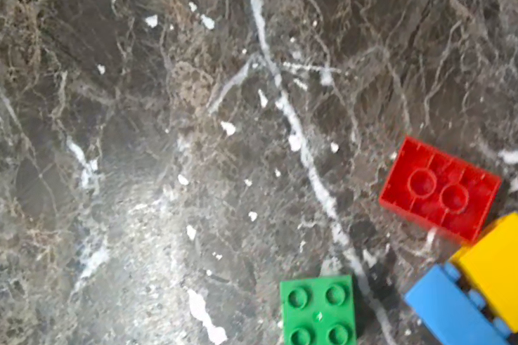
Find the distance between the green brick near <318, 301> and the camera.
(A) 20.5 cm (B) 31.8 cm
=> A
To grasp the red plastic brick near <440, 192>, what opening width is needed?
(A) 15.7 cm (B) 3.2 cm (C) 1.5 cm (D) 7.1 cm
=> B
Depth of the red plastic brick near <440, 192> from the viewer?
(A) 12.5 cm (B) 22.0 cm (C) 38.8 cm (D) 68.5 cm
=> B
